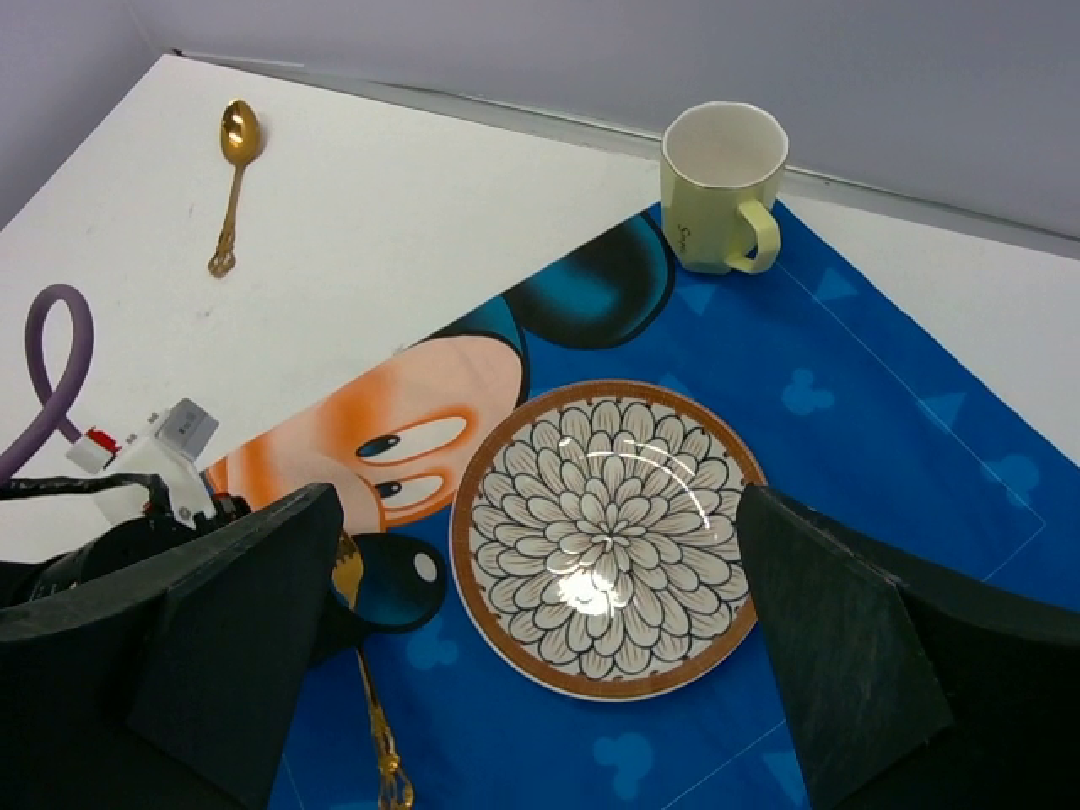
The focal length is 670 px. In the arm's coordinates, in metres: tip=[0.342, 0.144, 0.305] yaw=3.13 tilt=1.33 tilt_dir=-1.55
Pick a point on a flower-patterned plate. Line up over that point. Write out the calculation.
Flower-patterned plate: pixel (598, 564)
Going straight down, the gripper lands at: (599, 653)
Error right in the image ~ 0.000 m
Error up in the image ~ 0.056 m
Image right, in the arm's axes = (cos(yaw), sin(yaw)) = (cos(3.13), sin(3.13)) = (-1.000, 0.012)
Image up, in the arm's axes = (-sin(yaw), cos(yaw)) = (-0.012, -1.000)
Move = error right * image right + error up * image up = 0.000 * (-1.000, 0.012) + 0.056 * (-0.012, -1.000) = (-0.001, -0.056) m
New position = tip + move = (0.342, 0.144) + (-0.001, -0.056) = (0.341, 0.088) m
Length of the move = sqrt((-0.001)**2 + (-0.056)**2) = 0.056 m
Lined up before the move (within 0.02 m)? 0.056 >= 0.02, so no
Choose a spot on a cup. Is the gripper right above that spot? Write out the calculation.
Cup: pixel (726, 147)
Going straight down, the gripper lands at: (599, 653)
Error right in the image ~ 0.107 m
Error up in the image ~ 0.325 m
Image right, in the arm's axes = (cos(yaw), sin(yaw)) = (cos(3.13), sin(3.13)) = (-1.000, 0.012)
Image up, in the arm's axes = (-sin(yaw), cos(yaw)) = (-0.012, -1.000)
Move = error right * image right + error up * image up = 0.107 * (-1.000, 0.012) + 0.325 * (-0.012, -1.000) = (-0.111, -0.324) m
New position = tip + move = (0.342, 0.144) + (-0.111, -0.324) = (0.231, -0.180) m
Length of the move = sqrt((-0.111)**2 + (-0.324)**2) = 0.342 m
Lined up (within 0.02 m)? 0.342 >= 0.02, so no
